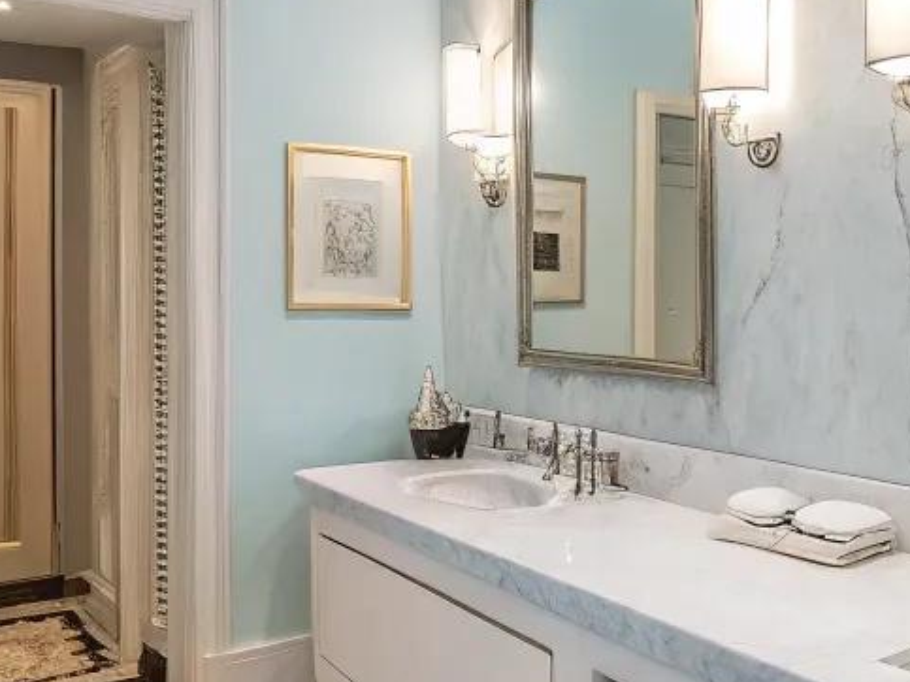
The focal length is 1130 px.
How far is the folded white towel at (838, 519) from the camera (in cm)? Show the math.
Edges: (794, 516), (895, 533)
True size ~ 18.6 cm
Size in the image = sqrt((895 - 794)**2 + (533 - 516)**2) = 102 px
Distance = focal length * true size / size in the image = 1130 * 18.6 / 102 = 206.1 cm
